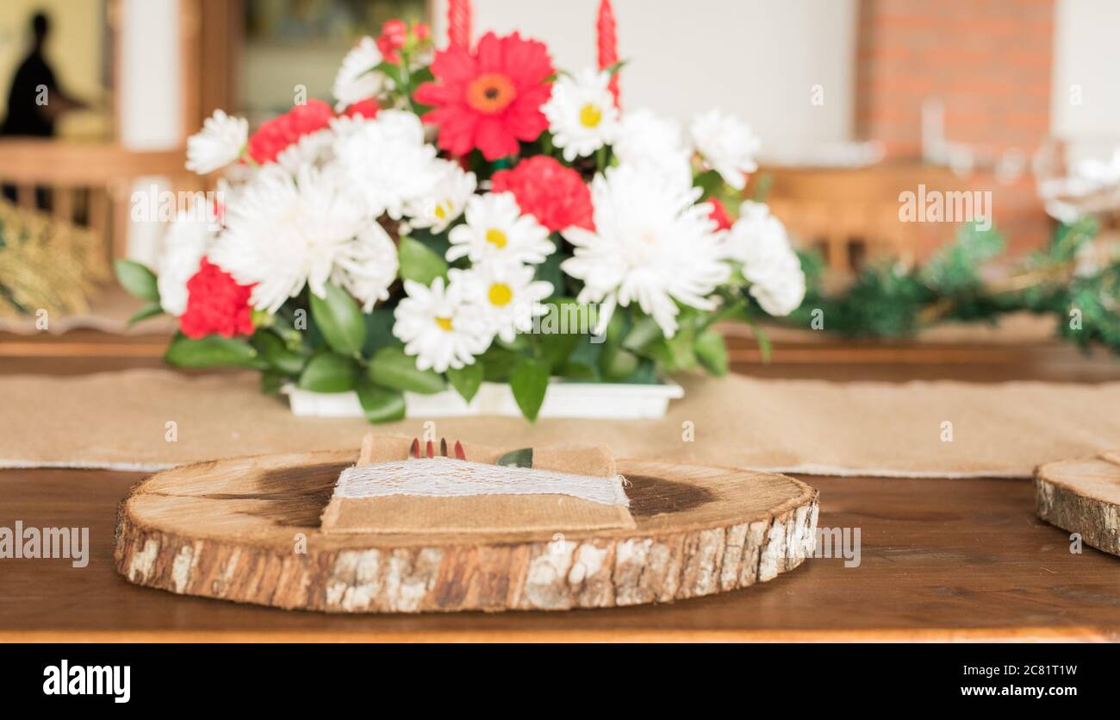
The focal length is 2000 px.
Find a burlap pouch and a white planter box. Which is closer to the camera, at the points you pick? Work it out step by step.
Burlap pouch: pixel (482, 504), depth ≈ 89.8 cm
White planter box: pixel (504, 403), depth ≈ 133.9 cm
Comparison: 89.8 < 133.9
Closer to the camera: burlap pouch
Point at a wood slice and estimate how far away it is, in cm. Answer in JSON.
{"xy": [446, 574], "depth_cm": 85.6}
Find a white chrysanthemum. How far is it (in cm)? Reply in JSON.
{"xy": [648, 248], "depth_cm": 125.6}
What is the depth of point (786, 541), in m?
0.925
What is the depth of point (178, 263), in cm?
132.7
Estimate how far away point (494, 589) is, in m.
0.860
